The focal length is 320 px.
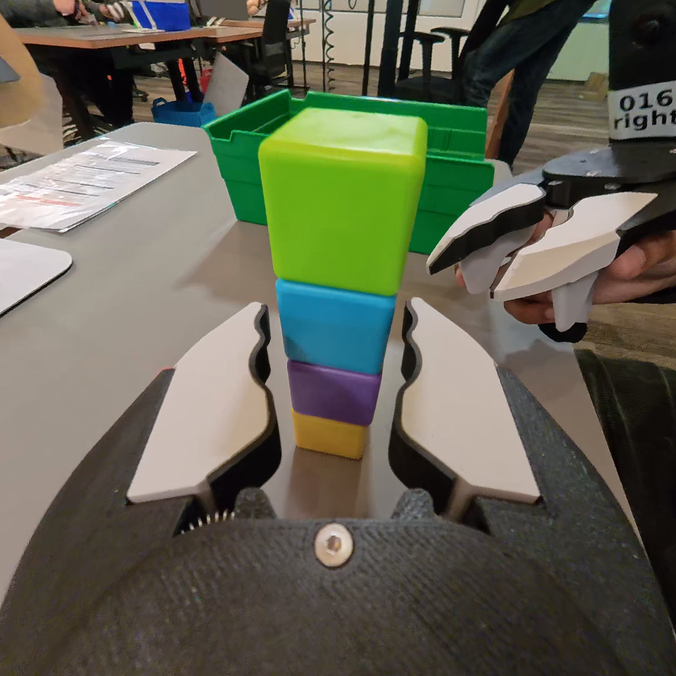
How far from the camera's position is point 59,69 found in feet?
5.62

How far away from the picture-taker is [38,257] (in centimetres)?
32.0

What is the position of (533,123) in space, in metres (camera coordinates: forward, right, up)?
(3.431, 2.150, 2.377)

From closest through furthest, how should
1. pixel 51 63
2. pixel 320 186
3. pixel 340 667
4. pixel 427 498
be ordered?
pixel 340 667, pixel 427 498, pixel 320 186, pixel 51 63

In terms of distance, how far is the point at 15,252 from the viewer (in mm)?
324

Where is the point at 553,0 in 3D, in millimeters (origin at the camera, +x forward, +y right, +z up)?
(1302, 914, 1438)

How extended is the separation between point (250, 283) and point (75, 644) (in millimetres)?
286

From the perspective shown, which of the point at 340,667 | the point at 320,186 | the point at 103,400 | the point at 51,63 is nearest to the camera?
the point at 340,667

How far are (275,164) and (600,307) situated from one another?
1746mm

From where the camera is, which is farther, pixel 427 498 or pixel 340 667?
pixel 427 498

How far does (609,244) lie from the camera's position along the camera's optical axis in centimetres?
13.7

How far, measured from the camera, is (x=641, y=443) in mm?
267

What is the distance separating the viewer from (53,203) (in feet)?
1.33

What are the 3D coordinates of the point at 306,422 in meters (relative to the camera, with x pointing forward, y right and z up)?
(0.167, -0.016, -0.044)

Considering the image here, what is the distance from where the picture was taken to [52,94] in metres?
1.85

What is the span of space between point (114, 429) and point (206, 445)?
23 millimetres

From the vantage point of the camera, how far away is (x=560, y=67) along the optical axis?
14.844 ft

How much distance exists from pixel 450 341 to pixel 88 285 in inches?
13.31

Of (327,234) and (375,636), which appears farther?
(327,234)

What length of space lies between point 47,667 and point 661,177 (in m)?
0.26

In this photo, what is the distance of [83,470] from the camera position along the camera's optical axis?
0.07 m

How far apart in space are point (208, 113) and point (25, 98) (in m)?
2.90

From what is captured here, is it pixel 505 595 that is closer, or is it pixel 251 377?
pixel 505 595
